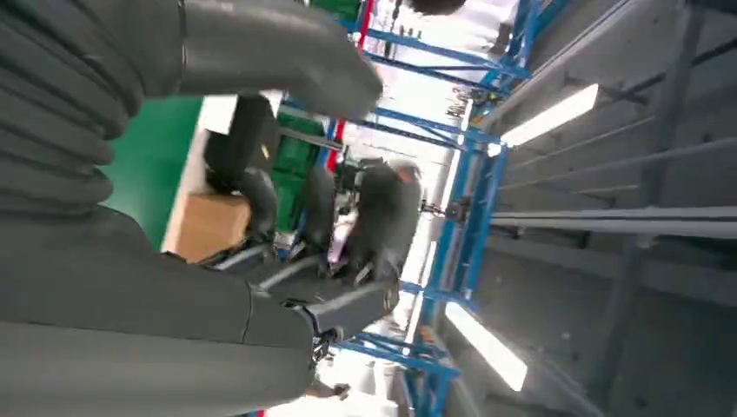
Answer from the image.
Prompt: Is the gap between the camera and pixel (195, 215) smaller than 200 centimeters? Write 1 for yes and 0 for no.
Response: 1

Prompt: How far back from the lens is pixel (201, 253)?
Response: ~87.8 centimeters

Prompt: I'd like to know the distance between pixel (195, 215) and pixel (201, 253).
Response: ~9.1 centimeters

